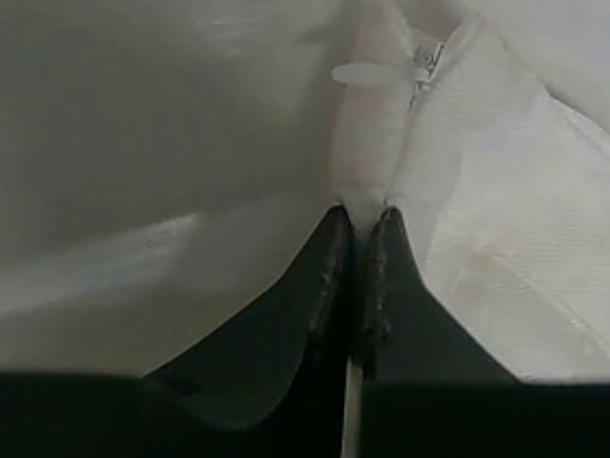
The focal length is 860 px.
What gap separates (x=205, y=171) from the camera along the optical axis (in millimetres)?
148

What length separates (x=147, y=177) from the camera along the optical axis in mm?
143

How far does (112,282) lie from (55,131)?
0.030 metres

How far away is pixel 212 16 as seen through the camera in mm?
135

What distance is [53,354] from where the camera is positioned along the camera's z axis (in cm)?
15.1

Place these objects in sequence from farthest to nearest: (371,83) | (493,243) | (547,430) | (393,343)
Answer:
(493,243) → (371,83) → (393,343) → (547,430)

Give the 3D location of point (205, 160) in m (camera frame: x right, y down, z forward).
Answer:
(-0.016, -0.012, 0.147)

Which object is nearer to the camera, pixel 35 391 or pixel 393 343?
pixel 35 391

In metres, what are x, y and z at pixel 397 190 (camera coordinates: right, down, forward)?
(0.018, -0.008, 0.166)

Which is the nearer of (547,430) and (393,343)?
(547,430)

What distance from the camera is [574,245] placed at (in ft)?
0.663

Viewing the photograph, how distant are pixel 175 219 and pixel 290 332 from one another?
0.203ft

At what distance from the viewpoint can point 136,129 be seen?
13.8cm

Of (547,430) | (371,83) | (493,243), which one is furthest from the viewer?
(493,243)

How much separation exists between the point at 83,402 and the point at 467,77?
0.457 feet

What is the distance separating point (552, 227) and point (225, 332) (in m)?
0.121

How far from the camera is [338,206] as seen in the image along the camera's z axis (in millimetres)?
159

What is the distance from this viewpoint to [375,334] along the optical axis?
0.305ft

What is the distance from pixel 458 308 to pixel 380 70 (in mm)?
59

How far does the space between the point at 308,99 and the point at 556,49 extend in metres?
0.060

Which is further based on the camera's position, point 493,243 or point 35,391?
point 493,243

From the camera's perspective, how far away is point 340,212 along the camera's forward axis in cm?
14.4

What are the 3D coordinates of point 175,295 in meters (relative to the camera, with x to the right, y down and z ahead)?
(-0.023, 0.011, 0.157)
